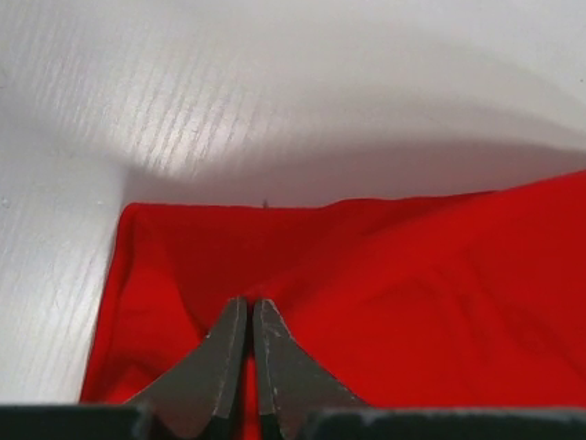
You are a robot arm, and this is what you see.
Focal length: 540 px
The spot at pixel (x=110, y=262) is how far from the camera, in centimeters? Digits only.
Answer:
21.4
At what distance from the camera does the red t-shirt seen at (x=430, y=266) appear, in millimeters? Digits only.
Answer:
269
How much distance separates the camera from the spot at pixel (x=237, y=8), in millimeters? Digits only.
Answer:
206
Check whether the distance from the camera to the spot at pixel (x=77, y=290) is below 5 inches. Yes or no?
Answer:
no
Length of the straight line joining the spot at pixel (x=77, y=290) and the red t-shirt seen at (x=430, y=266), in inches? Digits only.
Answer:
6.5
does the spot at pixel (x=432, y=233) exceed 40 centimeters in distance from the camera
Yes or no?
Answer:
no
